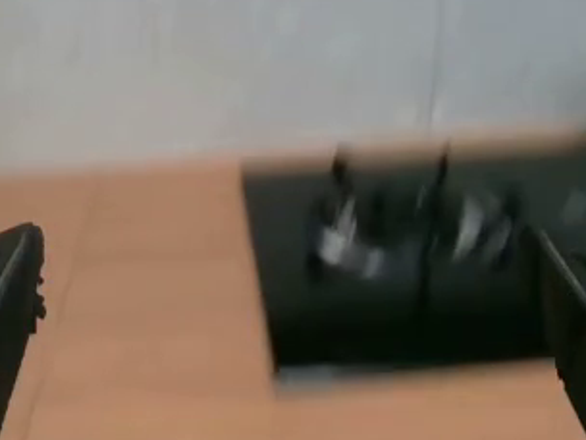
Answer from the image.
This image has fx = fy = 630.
Operator: From where this photo was taken, how far away is the hob at (452, 276)? Spell it out.
Robot: Six hundred millimetres.
Operator: Camera distance of the point at (278, 433)? Spell it out.
Robot: Four hundred thirty-eight millimetres.
Operator: Depth of the point at (407, 244) from the viewer? Spell it out.
Robot: Six hundred thirty-nine millimetres.
Operator: If I'm looking through this camera, how far away is the point at (525, 363)? Spell it out.
Robot: Five hundred four millimetres.
Operator: So how far is the hob at (452, 276) from the point at (388, 388)? Spell it out.
Robot: One hundred sixty-two millimetres.
Operator: By what amount is the point at (66, 112) deeper than the point at (388, 388)? Spell it out.
Robot: Three hundred ninety-seven millimetres.
Operator: Camera distance of the point at (465, 309)? Spell it out.
Robot: Five hundred fifty-nine millimetres.
